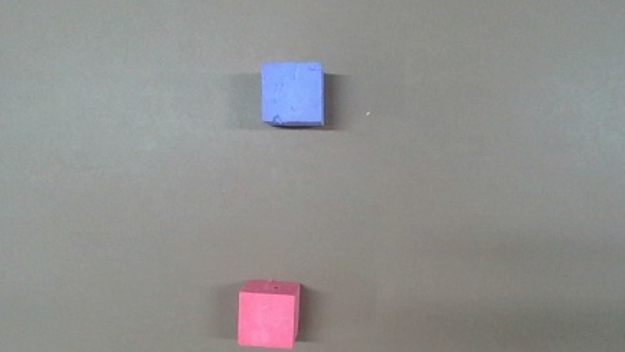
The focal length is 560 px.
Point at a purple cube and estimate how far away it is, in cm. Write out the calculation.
Position in the image: (293, 85)
Endpoints: (293, 62), (293, 126)
Apparent size = 126 - 62 = 64 px
Actual size ≈ 6.3 cm
Distance = focal length · actual size / apparent size = 560 · 6.3 / 64 = 55.1 cm
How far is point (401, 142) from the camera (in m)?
0.622
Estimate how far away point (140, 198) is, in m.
0.639
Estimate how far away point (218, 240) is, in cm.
64.3
